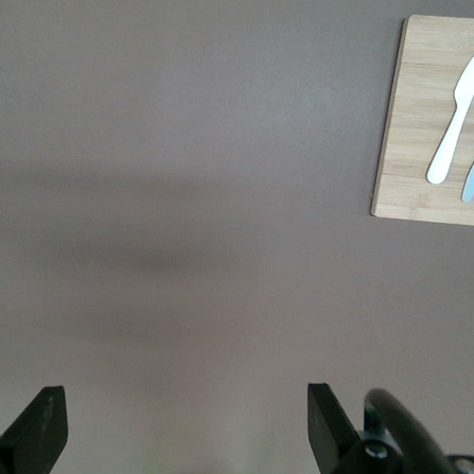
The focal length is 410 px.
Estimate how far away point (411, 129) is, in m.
0.501
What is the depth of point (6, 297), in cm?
59.9
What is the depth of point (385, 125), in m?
0.514
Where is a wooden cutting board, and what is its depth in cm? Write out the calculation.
Position in the image: (438, 46)
Opposite edges: (460, 222), (472, 19)
Span in pixels = √((472 - 460)² + (222 - 19)²) = 203 px
Physical span ≈ 23.9 cm
Depth = focal length · physical span / span in pixels = 410 · 23.9 / 203 = 48.3 cm
